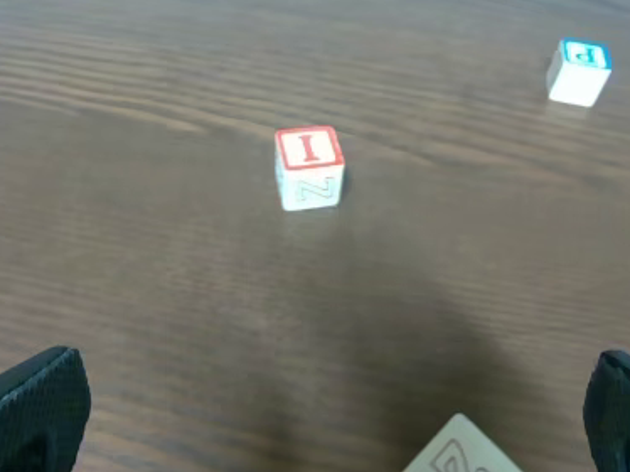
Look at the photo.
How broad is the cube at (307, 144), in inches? About 1.3 in
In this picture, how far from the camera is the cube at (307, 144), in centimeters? About 27.7 cm
